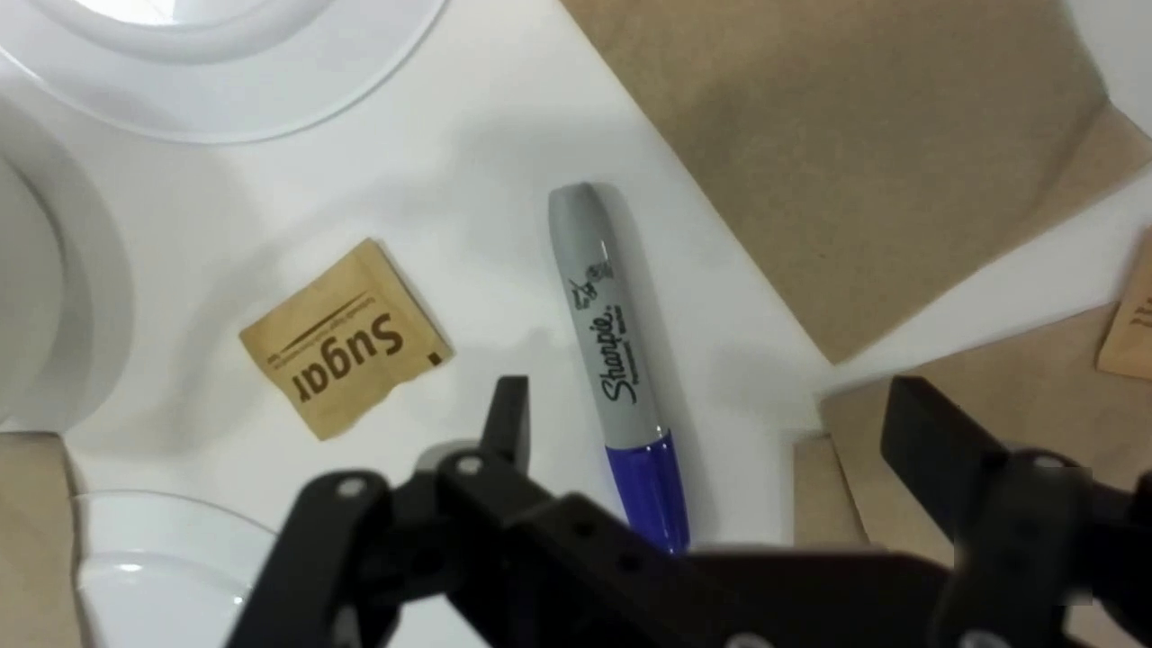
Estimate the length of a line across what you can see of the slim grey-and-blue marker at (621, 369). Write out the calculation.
Physical size ≈ 1.8 cm
Endpoints: (590, 379), (643, 363)
Apparent size = sqrt((643 - 590)^2 + (379 - 363)^2) = 55 px
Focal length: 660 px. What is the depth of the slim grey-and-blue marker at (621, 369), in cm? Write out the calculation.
Depth = focal length * physical size / apparent size = 660 * 1.8 / 55 = 21.6 cm
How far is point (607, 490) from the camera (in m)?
0.241
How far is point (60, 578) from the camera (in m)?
0.260
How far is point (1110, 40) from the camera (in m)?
0.186
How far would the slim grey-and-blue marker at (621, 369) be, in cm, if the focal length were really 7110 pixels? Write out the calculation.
Depth = focal length * physical size / apparent size = 7110 * 1.8 / 55 = 232.7 cm
